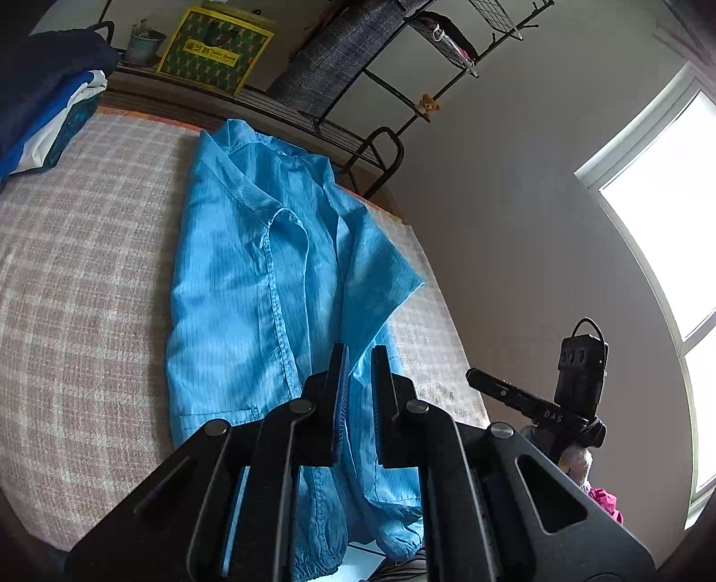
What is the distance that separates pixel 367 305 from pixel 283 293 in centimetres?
11.6

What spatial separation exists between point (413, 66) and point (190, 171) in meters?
1.360

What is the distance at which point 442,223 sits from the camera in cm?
134.9

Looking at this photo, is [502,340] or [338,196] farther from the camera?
[502,340]

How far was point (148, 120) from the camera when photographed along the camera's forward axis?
1.079 feet

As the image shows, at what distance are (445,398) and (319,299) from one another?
0.959 feet

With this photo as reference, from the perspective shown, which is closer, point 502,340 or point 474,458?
point 474,458

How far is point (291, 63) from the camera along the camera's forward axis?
61.9 centimetres

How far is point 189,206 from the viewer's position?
0.946 ft

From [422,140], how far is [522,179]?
2.386 ft

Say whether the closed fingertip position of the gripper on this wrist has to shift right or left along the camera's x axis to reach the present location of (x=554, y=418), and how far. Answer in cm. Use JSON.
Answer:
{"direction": "right", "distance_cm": 17.3}

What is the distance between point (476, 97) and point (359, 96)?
0.679 metres

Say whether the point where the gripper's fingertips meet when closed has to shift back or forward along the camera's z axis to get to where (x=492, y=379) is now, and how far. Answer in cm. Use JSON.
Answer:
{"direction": "forward", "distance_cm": 10.2}

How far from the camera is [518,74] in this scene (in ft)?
3.268

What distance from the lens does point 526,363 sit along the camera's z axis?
933 millimetres

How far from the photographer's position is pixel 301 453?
0.203ft

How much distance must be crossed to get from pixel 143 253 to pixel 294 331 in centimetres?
20.5

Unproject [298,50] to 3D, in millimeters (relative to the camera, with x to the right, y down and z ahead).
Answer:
(-191, -742, 626)

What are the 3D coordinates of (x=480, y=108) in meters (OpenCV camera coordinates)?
(0.679, -0.979, 1.198)

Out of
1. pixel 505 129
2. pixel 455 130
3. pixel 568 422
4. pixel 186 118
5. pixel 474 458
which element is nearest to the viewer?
pixel 474 458

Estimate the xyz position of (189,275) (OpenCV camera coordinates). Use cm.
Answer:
(-17.6, -1.0, 25.0)

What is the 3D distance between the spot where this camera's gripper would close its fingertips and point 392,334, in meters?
0.329

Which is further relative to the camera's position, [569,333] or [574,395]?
[569,333]

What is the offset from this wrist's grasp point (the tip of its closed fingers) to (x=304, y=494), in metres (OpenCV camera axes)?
(-0.052, 0.164, 0.073)

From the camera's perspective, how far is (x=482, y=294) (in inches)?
44.84

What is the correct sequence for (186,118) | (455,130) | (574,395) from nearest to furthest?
(574,395), (186,118), (455,130)

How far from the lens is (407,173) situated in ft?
5.173
